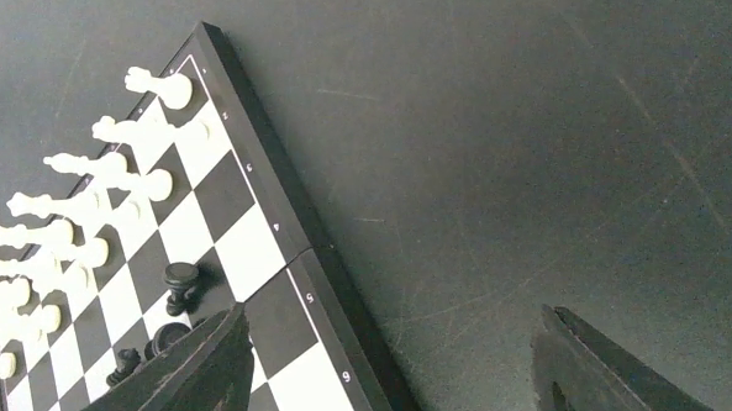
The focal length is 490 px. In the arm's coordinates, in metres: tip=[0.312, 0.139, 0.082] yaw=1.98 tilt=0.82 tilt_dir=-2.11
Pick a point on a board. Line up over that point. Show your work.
Board: at (331, 399)
Going straight down, the gripper lands at: (512, 303)
Gap right in the picture ≈ -0.062 m
Gap up in the picture ≈ -0.035 m
Picture right, in the arm's axes = (cos(yaw), sin(yaw)) = (cos(1.98), sin(1.98)) = (-0.398, 0.917)
Picture up, in the arm's axes = (-sin(yaw), cos(yaw)) = (-0.917, -0.398)
Move = gap right * picture right + gap up * picture up = -0.062 * (-0.398, 0.917) + (-0.035) * (-0.917, -0.398) = (0.057, -0.043) m
Goal = tip + move = (0.312, 0.139) + (0.057, -0.043) = (0.369, 0.096) m
Distance to move = sqrt(0.057^2 + (-0.043)^2) = 0.071 m
Lined up before moving (within 0.02 m)? 0.071 >= 0.02, so no
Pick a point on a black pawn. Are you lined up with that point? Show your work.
Black pawn: at (180, 275)
Going straight down, the gripper lands at: (512, 303)
Gap right in the picture ≈ -0.139 m
Gap up in the picture ≈ 0.006 m
Picture right, in the arm's axes = (cos(yaw), sin(yaw)) = (cos(1.98), sin(1.98)) = (-0.398, 0.917)
Picture up, in the arm's axes = (-sin(yaw), cos(yaw)) = (-0.917, -0.398)
Move = gap right * picture right + gap up * picture up = -0.139 * (-0.398, 0.917) + 0.006 * (-0.917, -0.398) = (0.050, -0.130) m
Goal = tip + move = (0.312, 0.139) + (0.050, -0.130) = (0.362, 0.009) m
Distance to move = sqrt(0.050^2 + (-0.130)^2) = 0.139 m
Lined up (within 0.02 m)? 0.139 >= 0.02, so no
